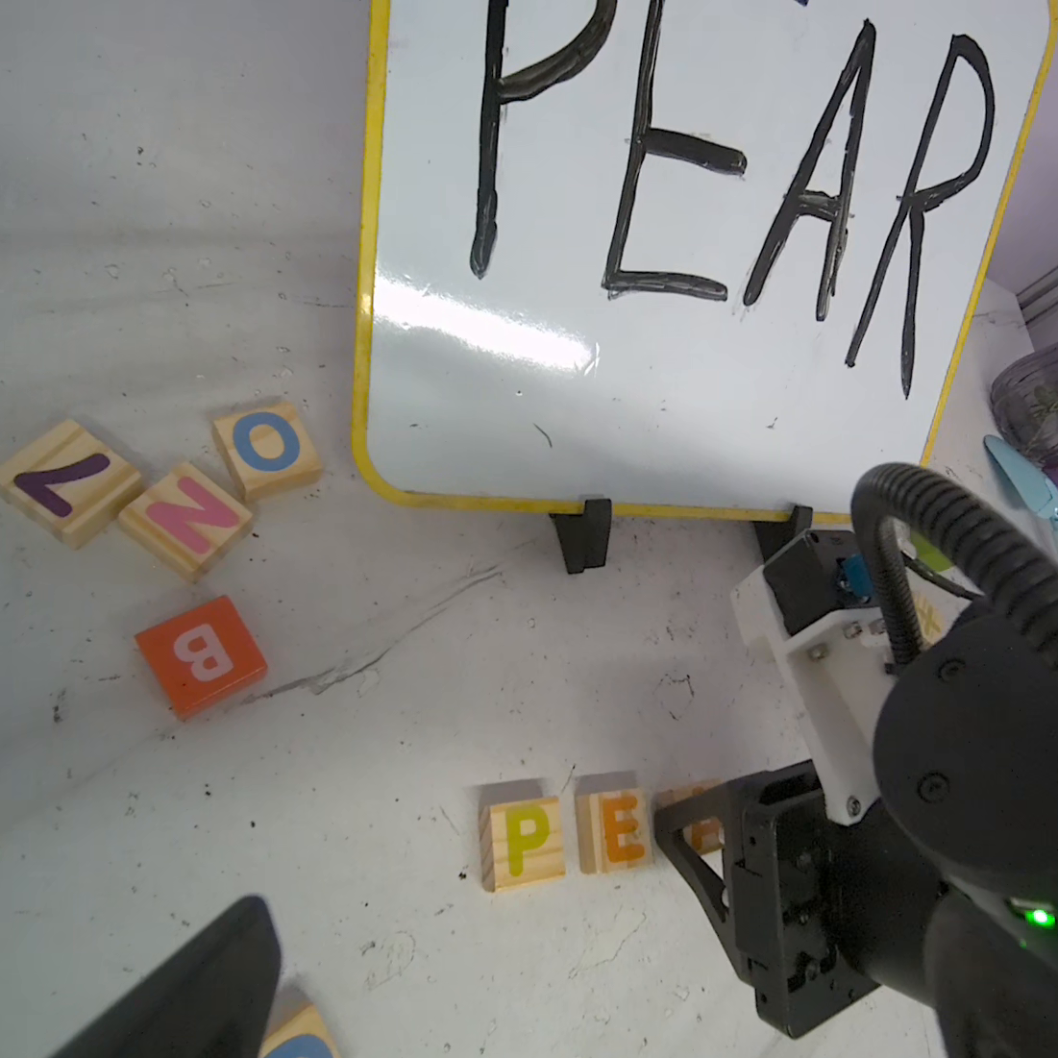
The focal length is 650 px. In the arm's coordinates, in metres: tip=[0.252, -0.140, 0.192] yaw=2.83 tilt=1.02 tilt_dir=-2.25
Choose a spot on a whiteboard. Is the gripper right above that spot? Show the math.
Whiteboard: pixel (636, 370)
Going straight down, the gripper lands at: (365, 918)
Offset right in the picture: about 0.073 m
Offset up in the picture: about 0.213 m
Picture right, in the arm's axes = (cos(yaw), sin(yaw)) = (cos(2.83), sin(2.83)) = (-0.952, 0.307)
Picture up, in the arm's axes = (-sin(yaw), cos(yaw)) = (-0.307, -0.952)
Move = offset right * picture right + offset up * picture up = 0.073 * (-0.952, 0.307) + 0.213 * (-0.307, -0.952) = (-0.135, -0.180) m
Goal = tip + move = (0.252, -0.140) + (-0.135, -0.180) = (0.117, -0.320) m
Length of the move = sqrt((-0.135)^2 + (-0.180)^2) = 0.225 m
Lined up (within 0.02 m)? 0.225 >= 0.02, so no
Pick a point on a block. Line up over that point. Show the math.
Block: pixel (65, 482)
Going straight down, the gripper lands at: (365, 918)
Offset right in the picture: about -0.120 m
Offset up in the picture: about 0.123 m
Picture right, in the arm's axes = (cos(yaw), sin(yaw)) = (cos(2.83), sin(2.83)) = (-0.952, 0.307)
Picture up, in the arm's axes = (-sin(yaw), cos(yaw)) = (-0.307, -0.952)
Move = offset right * picture right + offset up * picture up = -0.120 * (-0.952, 0.307) + 0.123 * (-0.307, -0.952) = (0.076, -0.154) m
Goal = tip + move = (0.252, -0.140) + (0.076, -0.154) = (0.328, -0.294) m
Length of the move = sqrt(0.076^2 + (-0.154)^2) = 0.172 m
Lined up to begin with (within 0.02 m)? 0.172 >= 0.02, so no
